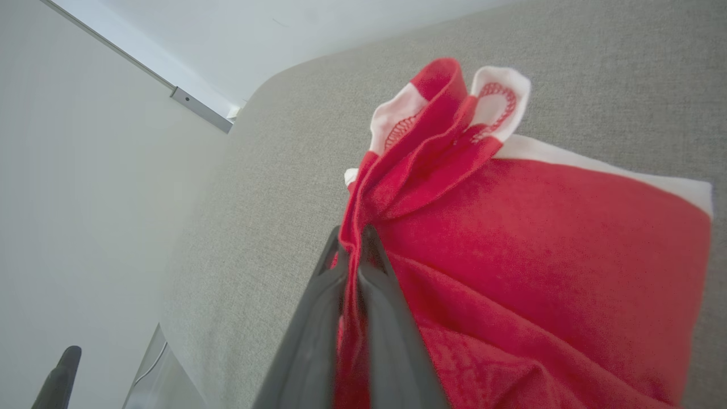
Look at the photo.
How far away does pixel <649, 170> sit from the point where this was shot?
1. 6 cm
2. 13 cm
2
Is pixel <313, 76> or is pixel <390, 57> the farther one from the camera?
1. pixel <313, 76>
2. pixel <390, 57>
1
pixel <502, 34> further from lens than pixel <228, 230>
1. Yes
2. No
2
Of pixel <317, 41> and pixel <484, 37>, which has the smaller depth?
1. pixel <484, 37>
2. pixel <317, 41>
1
Pixel <228, 230> from pixel <390, 57>, distance?
1. 30 cm
2. 59 cm
1
